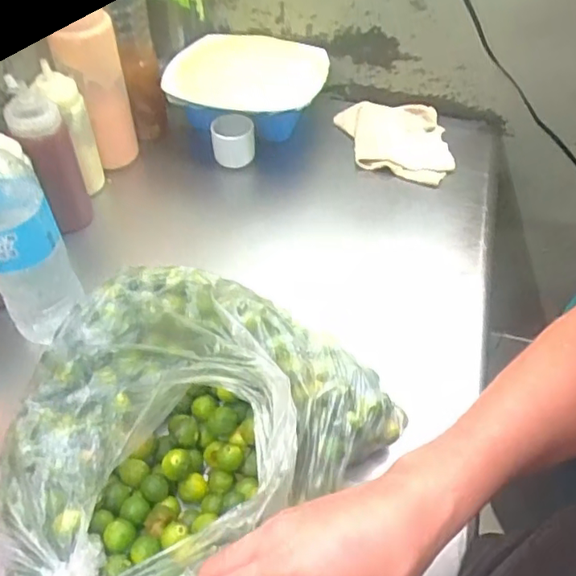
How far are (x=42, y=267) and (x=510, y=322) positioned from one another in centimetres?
97.8

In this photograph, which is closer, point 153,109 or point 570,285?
point 153,109

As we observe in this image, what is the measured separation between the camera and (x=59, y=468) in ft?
1.544

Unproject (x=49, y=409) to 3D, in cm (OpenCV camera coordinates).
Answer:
(-21.2, 10.8, 50.6)

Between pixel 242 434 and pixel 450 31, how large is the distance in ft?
1.968

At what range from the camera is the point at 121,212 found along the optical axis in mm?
819

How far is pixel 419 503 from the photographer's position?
12.77 inches

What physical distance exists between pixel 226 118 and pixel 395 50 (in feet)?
0.940

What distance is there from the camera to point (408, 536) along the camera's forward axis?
0.316 meters

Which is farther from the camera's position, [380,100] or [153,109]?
[380,100]

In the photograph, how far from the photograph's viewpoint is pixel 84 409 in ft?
1.697

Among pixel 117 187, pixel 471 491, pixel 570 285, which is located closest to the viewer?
pixel 471 491

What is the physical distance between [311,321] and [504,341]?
0.564 m

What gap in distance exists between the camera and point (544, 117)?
0.890 meters

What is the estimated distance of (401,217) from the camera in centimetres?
83.0

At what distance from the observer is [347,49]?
0.867 m

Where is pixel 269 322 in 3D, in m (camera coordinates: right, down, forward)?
(-0.018, 0.033, 0.545)

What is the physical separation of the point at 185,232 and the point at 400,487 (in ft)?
2.013

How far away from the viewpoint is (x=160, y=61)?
834 mm

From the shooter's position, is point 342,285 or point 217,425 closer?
point 217,425

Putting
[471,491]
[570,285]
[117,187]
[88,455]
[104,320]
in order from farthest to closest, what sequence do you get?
[570,285], [117,187], [104,320], [88,455], [471,491]

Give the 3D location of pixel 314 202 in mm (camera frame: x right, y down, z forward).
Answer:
(39, -126, 840)

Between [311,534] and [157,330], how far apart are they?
282mm
